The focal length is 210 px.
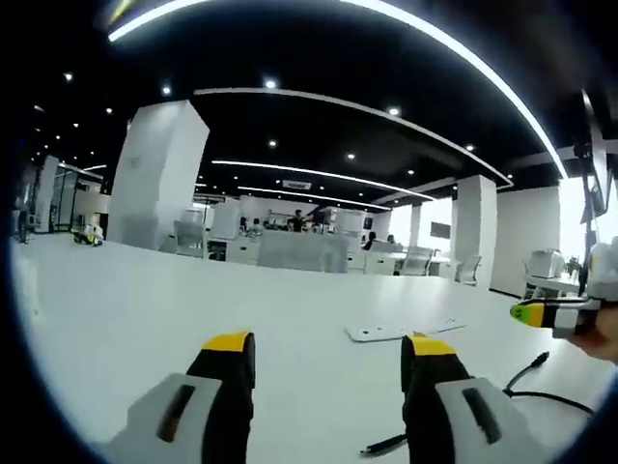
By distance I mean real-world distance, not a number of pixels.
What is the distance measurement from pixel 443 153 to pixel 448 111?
1.299 metres

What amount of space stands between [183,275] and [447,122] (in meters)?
3.678

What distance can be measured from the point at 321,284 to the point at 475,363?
540 mm

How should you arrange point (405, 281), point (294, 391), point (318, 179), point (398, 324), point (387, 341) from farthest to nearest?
point (318, 179), point (405, 281), point (398, 324), point (387, 341), point (294, 391)

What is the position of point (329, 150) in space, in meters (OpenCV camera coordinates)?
(0.102, -1.929, 4.237)

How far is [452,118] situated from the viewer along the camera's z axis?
7.599 feet

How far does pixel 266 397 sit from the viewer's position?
152mm

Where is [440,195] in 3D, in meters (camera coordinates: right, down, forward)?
(3.667, -1.324, 5.641)

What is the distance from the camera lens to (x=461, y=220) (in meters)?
3.801

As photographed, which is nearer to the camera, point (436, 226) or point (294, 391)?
point (294, 391)

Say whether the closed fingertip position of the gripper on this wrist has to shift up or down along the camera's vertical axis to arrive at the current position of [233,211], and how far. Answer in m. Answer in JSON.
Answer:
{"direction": "up", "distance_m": 0.351}

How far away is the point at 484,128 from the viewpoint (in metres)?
2.195

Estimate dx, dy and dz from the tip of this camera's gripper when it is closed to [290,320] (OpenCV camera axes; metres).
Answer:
(-0.064, 0.107, 0.238)

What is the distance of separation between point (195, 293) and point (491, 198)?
16.141 ft

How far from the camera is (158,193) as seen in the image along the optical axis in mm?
1834

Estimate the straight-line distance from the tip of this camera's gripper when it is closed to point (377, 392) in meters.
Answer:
0.146

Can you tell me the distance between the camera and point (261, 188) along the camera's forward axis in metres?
5.189

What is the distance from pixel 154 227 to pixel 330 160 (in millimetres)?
4062

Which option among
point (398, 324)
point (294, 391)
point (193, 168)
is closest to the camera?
point (294, 391)

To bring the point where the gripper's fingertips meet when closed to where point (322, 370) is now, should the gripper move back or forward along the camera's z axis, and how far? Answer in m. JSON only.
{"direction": "forward", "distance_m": 0.092}

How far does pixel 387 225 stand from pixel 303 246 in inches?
205.92

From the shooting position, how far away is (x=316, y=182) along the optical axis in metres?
5.358

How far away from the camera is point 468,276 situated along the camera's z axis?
2733 millimetres

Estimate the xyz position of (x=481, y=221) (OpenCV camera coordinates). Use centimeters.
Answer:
(311.4, -31.3, 318.9)

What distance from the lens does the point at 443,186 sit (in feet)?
15.902

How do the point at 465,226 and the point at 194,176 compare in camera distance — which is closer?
the point at 194,176
